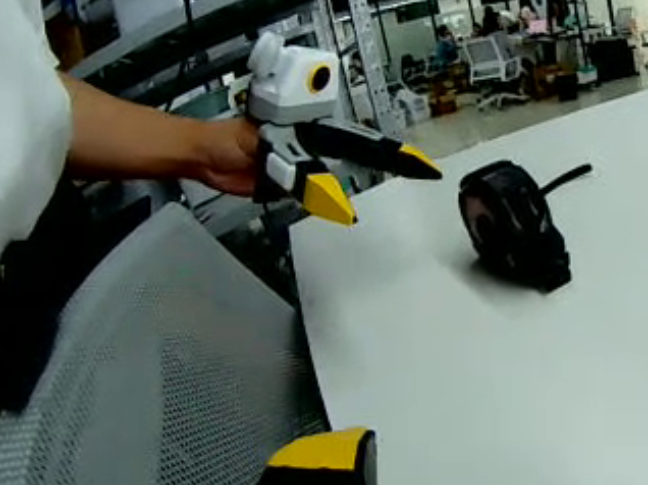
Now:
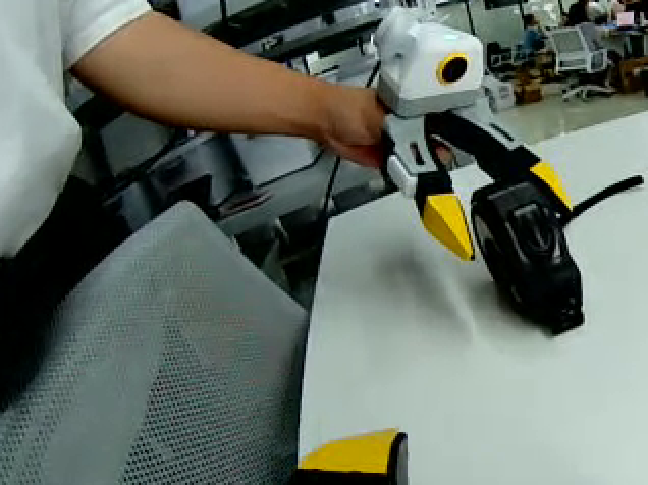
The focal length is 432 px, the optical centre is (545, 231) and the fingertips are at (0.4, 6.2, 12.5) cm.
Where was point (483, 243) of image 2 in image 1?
[475, 219]
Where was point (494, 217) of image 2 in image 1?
[491, 194]
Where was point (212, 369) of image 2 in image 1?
[226, 364]
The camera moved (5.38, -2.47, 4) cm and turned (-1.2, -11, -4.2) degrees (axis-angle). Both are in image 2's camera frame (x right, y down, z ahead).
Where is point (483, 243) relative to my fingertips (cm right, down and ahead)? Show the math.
Same point in image 1: (475, 219)
Lens distortion: small
Without the rotation = (475, 219) rotated by (1.2, 11, 4.2) degrees = (560, 208)
Disparity in x = 560 - 483 = 77 px
Pixels from centre = 560 - 545 = 15 px
Depth = (focal length * move right - pixels from centre * move ahead) / disparity = (432 * 5.38 - 15 * 4) / 77 = (2324.16 - 60) / 77 = 2264.16 / 77 = 29.4 cm
Right of the camera = (x - centre x) * depth / focal length = (483 - 545) * 29.4 / 432 = -4.2 cm
Down from the camera = (y - centre y) * depth / focal length = (243 - 231) * 29.4 / 432 = 0.8 cm
Offset = (right, down, depth) - fingertips = (-4.2, 0.8, 29.4) - (0.4, 6.2, 12.5) = (-4.6, -5.4, 16.9) cm
Between the fingers? no
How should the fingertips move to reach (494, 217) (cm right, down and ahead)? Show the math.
Same point in image 1: (491, 194)
Lens distortion: small
Without the rotation = (491, 194) rotated by (1.2, 11, 4.2) degrees = (577, 184)
Disparity in x = 577 - 494 = 83 px
Pixels from centre = 577 - 545 = 32 px
Depth = (focal length * move right - pixels from centre * move ahead) / disparity = (432 * 5.38 - 32 * 4) / 83 = (2324.16 - 128) / 83 = 2196.16 / 83 = 26.5 cm
Right of the camera = (x - centre x) * depth / focal length = (494 - 545) * 26.5 / 432 = -3.1 cm
Down from the camera = (y - centre y) * depth / focal length = (217 - 231) * 26.5 / 432 = -0.9 cm
Offset = (right, down, depth) - fingertips = (-3.1, -0.9, 26.5) - (0.4, 6.2, 12.5) = (-3.5, -7.1, 14.0) cm
Between the fingers? no
